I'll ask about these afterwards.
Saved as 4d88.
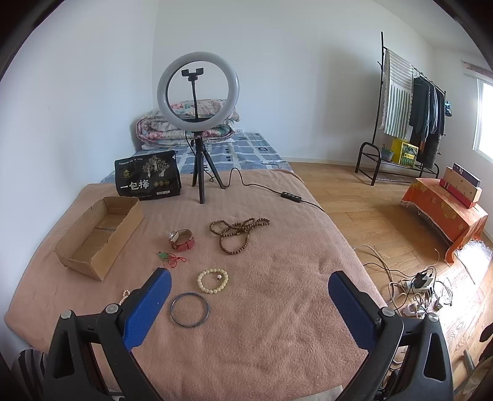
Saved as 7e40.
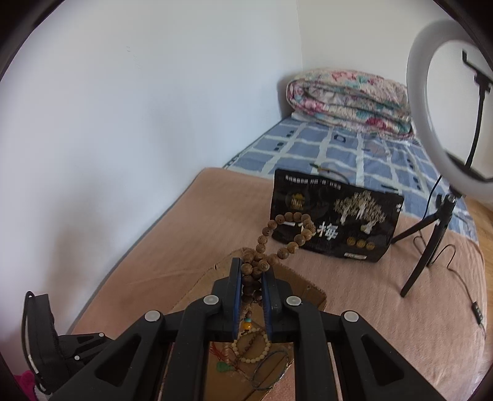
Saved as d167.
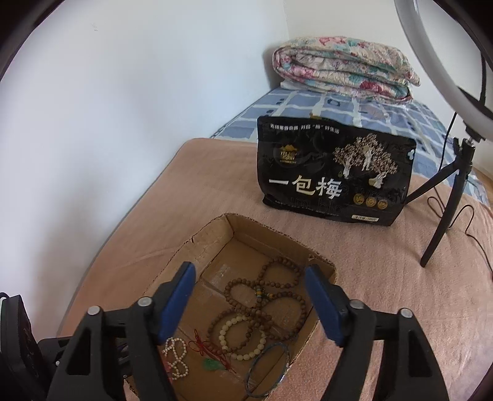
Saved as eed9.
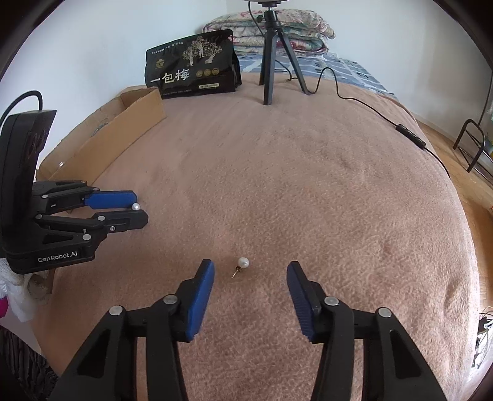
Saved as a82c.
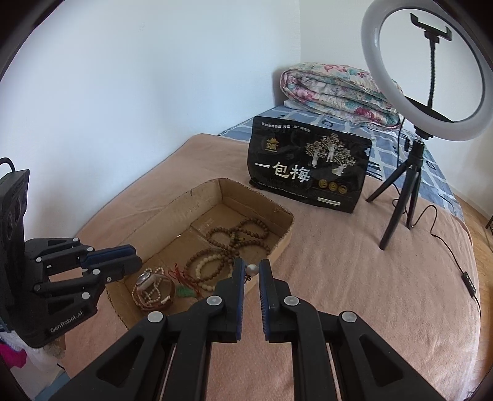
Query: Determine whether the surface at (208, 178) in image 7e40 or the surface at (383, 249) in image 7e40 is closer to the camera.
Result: the surface at (383, 249) in image 7e40
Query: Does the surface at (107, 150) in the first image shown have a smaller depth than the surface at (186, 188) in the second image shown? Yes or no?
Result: no
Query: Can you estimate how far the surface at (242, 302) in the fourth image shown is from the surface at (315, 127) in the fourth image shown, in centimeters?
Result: 24.4 centimetres
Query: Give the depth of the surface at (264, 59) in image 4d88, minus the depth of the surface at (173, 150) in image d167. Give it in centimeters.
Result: 84.1 centimetres
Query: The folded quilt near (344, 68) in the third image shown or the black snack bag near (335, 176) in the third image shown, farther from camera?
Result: the folded quilt
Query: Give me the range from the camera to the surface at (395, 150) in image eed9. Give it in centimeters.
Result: 20.8 centimetres
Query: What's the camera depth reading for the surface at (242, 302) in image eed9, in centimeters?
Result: 12.2 centimetres
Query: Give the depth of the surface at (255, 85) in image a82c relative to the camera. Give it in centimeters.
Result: 76.4 centimetres
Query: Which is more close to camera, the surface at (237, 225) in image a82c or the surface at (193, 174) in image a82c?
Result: the surface at (237, 225) in image a82c
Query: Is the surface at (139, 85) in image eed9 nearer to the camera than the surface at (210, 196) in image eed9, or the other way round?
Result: the surface at (210, 196) in image eed9
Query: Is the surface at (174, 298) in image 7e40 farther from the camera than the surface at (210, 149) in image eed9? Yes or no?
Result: yes
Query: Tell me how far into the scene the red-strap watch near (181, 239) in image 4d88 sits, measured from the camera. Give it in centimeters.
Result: 43.1 centimetres
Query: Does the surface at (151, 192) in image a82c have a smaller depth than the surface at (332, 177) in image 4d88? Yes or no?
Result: yes
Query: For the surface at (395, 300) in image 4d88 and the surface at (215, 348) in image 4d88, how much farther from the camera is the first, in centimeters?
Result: 34.5 centimetres
